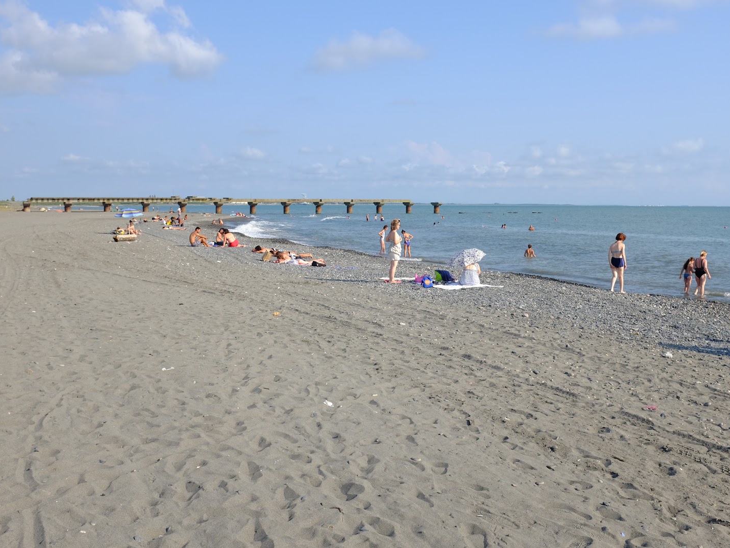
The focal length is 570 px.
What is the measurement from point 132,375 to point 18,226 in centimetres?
3174

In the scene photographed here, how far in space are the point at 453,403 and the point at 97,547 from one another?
3.38m

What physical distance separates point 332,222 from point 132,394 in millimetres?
62297

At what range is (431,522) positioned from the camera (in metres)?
3.49

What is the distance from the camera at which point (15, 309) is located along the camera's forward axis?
900 cm

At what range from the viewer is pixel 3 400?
516 centimetres

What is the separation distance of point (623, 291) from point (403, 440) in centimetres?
1233

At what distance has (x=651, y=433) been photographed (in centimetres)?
501

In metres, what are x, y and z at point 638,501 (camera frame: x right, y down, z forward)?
(1.84, 1.53, 3.84)

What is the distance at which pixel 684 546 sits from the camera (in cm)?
336

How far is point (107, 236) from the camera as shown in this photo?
27.2 meters

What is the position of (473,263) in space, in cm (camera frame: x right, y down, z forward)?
(274, -27, 1448)

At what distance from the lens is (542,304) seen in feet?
40.0

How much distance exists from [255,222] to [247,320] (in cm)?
5506

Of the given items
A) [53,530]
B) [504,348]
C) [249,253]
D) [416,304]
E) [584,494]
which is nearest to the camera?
[53,530]

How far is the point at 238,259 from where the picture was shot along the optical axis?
19.3 metres

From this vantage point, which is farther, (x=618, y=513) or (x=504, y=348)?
(x=504, y=348)

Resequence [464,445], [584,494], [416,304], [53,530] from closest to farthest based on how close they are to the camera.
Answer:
[53,530], [584,494], [464,445], [416,304]

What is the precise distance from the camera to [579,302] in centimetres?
1285

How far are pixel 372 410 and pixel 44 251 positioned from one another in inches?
652

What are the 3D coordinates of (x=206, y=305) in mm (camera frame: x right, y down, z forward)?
(-2772, 558, 10061)

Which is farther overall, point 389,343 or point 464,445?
point 389,343
